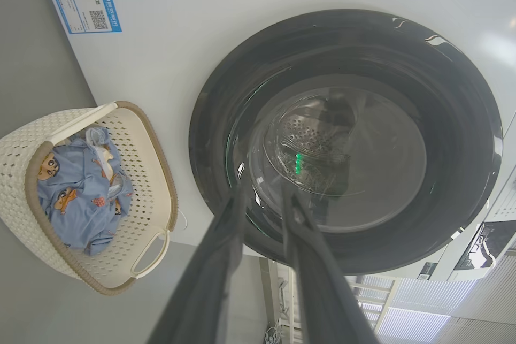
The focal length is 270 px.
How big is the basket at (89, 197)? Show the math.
Real size ≈ 28.9 cm
Edges: (42, 117), (137, 278)
Size in pixels = √((137 − 42)² + (278 − 117)²) = 187 px
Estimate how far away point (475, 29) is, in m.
0.292
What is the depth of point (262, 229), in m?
0.499
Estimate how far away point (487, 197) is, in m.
0.369
